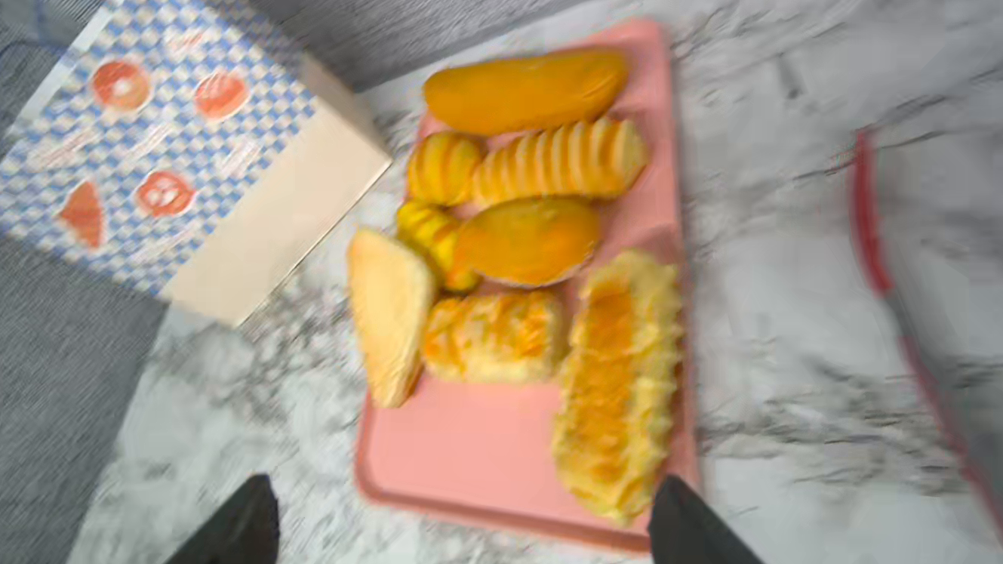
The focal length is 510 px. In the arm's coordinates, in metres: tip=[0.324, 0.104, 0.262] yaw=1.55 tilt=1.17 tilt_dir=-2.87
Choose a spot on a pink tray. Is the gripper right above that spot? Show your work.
Pink tray: at (453, 457)
Where the gripper would land: (727, 560)
Gap right in the picture ≈ -0.174 m
Gap up in the picture ≈ 0.066 m
Picture right, in the arm's axes = (cos(yaw), sin(yaw)) = (cos(1.55), sin(1.55)) = (0.021, 1.000)
Picture up, in the arm's axes = (-sin(yaw), cos(yaw)) = (-1.000, 0.021)
Move = gap right × picture right + gap up × picture up = -0.174 × (0.021, 1.000) + 0.066 × (-1.000, 0.021) = (-0.070, -0.173) m
New position = tip + move = (0.324, 0.104) + (-0.070, -0.173) = (0.254, -0.069) m
Length of the move = √((-0.070)² + (-0.173)²) = 0.187 m
Lined up (within 0.02 m)? 0.187 ≥ 0.02, so no
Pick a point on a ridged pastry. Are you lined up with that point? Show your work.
Ridged pastry: at (619, 379)
Where the gripper would land: (727, 560)
Gap right in the picture ≈ -0.027 m
Gap up in the picture ≈ 0.082 m
Picture right, in the arm's axes = (cos(yaw), sin(yaw)) = (cos(1.55), sin(1.55)) = (0.021, 1.000)
Picture up, in the arm's axes = (-sin(yaw), cos(yaw)) = (-1.000, 0.021)
Move = gap right × picture right + gap up × picture up = -0.027 × (0.021, 1.000) + 0.082 × (-1.000, 0.021) = (-0.083, -0.025) m
New position = tip + move = (0.324, 0.104) + (-0.083, -0.025) = (0.241, 0.079) m
Length of the move = √((-0.083)² + (-0.025)²) = 0.087 m
Lined up (within 0.02 m)? 0.087 ≥ 0.02, so no
